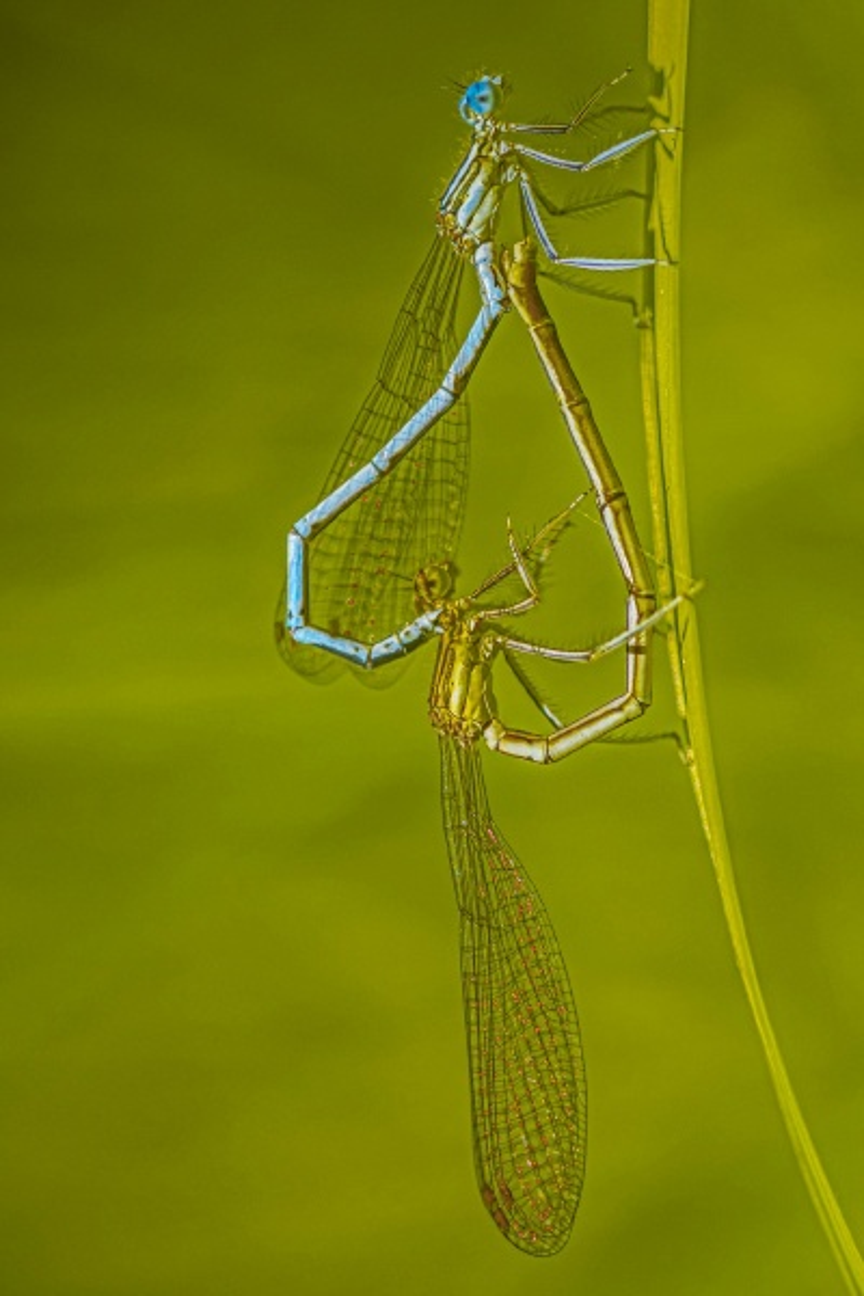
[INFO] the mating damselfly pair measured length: 51mm
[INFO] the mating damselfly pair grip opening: 17mm
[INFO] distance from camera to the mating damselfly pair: 93mm
